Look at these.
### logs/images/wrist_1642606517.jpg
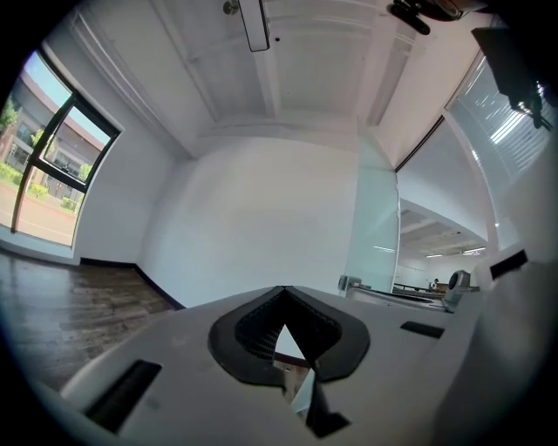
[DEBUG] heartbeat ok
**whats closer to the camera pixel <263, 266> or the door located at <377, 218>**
The closer one is the door located at <377, 218>.

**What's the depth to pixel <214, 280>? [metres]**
Approximately 1.23 m.

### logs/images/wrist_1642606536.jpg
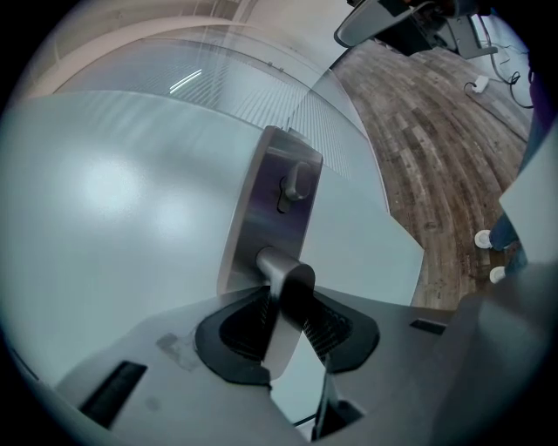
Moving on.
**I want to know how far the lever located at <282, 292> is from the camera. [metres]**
Estimated at 0.08 m.

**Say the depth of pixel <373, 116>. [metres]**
Looks like 1.10 m.

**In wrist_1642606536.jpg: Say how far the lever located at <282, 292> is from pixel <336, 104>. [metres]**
That's roughly 1.59 m.

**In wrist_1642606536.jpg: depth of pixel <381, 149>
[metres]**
Approximately 0.99 m.

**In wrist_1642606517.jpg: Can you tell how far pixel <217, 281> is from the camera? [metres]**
The camera is 1.22 m from pixel <217, 281>.

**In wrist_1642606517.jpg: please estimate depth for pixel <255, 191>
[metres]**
Estimated at 1.44 m.

